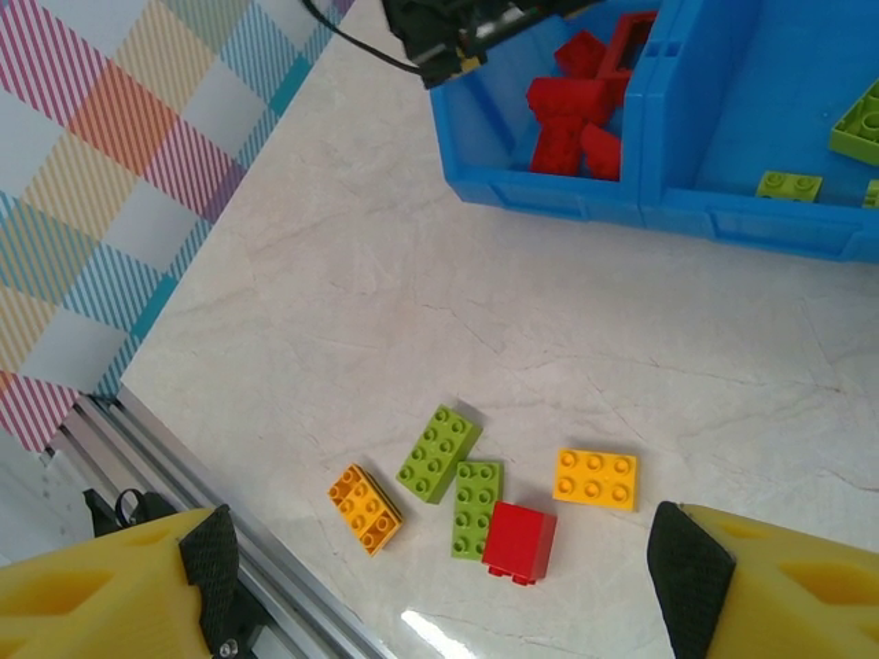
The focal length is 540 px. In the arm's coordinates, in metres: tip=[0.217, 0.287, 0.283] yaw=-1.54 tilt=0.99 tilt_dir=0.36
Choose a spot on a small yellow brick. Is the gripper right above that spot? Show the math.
Small yellow brick: at (599, 479)
Going straight down, the gripper lands at: (649, 574)
Offset right in the picture ≈ -0.017 m
Offset up in the picture ≈ 0.053 m
Picture right, in the arm's axes = (cos(yaw), sin(yaw)) = (cos(-1.54), sin(-1.54)) = (0.031, -1.000)
Picture up, in the arm's axes = (-sin(yaw), cos(yaw)) = (1.000, 0.031)
Move = offset right × picture right + offset up × picture up = -0.017 × (0.031, -1.000) + 0.053 × (1.000, 0.031) = (0.052, 0.019) m
Goal = tip + move = (0.217, 0.287) + (0.052, 0.019) = (0.269, 0.306) m
Distance to move = √(0.052² + 0.019²) = 0.055 m
Lined up (within 0.02 m)? 0.055 ≥ 0.02, so no
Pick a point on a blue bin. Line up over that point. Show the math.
Blue bin: at (743, 85)
Going straight down, the gripper lands at: (649, 574)
Offset right in the picture ≈ 0.122 m
Offset up in the picture ≈ 0.319 m
Picture right, in the arm's axes = (cos(yaw), sin(yaw)) = (cos(-1.54), sin(-1.54)) = (0.031, -1.000)
Picture up, in the arm's axes = (-sin(yaw), cos(yaw)) = (1.000, 0.031)
Move = offset right × picture right + offset up × picture up = 0.122 × (0.031, -1.000) + 0.319 × (1.000, 0.031) = (0.323, -0.112) m
Goal = tip + move = (0.217, 0.287) + (0.323, -0.112) = (0.540, 0.175) m
Distance to move = √(0.323² + (-0.112)²) = 0.342 m
Lined up before the move (within 0.02 m)? 0.342 ≥ 0.02, so no
